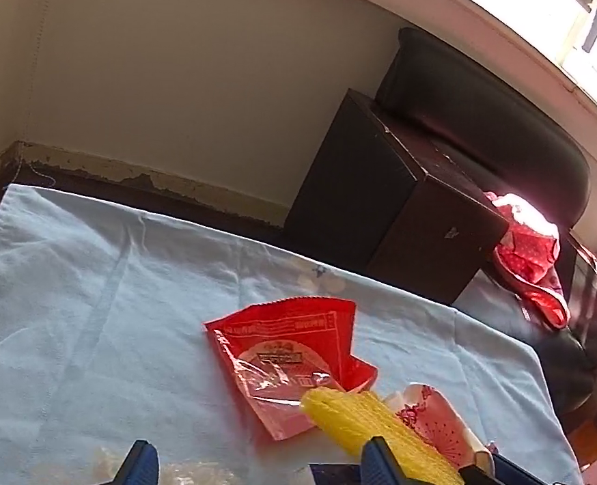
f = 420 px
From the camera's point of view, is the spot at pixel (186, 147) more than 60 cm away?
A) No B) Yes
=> B)
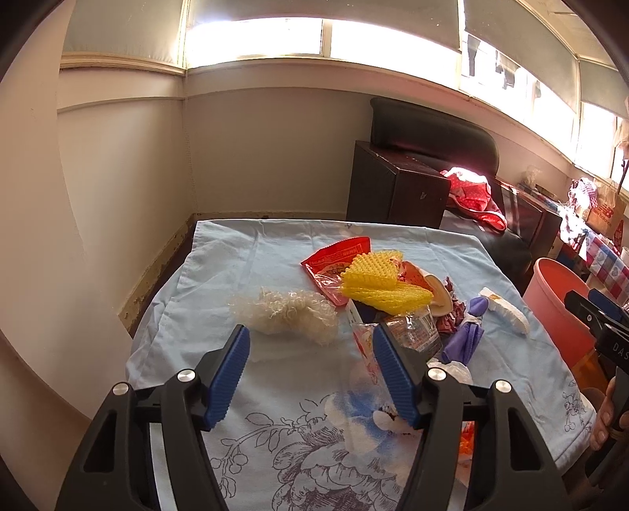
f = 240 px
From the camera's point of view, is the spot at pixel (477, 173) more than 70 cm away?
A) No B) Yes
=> B)
